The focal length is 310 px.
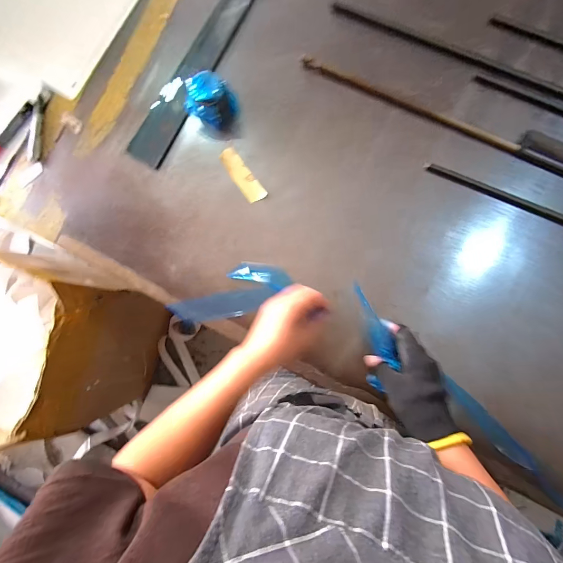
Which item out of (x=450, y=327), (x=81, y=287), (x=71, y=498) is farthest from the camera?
(x=81, y=287)

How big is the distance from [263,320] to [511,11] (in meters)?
0.647

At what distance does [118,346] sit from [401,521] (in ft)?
3.024

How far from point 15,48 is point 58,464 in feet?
4.101

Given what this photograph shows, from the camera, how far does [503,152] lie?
487 mm

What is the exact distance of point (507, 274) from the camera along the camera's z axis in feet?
1.567

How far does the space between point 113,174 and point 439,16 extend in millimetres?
602

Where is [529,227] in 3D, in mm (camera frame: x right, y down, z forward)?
(370, -81, 468)

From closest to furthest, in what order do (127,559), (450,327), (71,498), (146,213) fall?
(127,559) < (71,498) < (450,327) < (146,213)

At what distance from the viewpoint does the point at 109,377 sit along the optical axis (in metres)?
0.909

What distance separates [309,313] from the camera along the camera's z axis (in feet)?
1.312

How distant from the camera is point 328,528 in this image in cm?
18.0

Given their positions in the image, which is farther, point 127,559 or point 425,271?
point 425,271

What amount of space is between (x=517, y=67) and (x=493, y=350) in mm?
453

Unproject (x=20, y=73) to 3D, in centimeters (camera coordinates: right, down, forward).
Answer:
(-46.4, -36.9, 55.7)

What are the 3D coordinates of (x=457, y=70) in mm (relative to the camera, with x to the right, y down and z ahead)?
(290, -346, 515)

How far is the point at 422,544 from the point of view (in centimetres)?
18.7

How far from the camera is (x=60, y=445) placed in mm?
1123

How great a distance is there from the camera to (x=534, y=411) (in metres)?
0.464

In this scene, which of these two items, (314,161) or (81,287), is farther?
(81,287)

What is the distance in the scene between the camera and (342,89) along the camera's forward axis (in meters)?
0.507

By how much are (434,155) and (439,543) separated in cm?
49.0

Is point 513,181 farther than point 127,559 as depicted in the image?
Yes
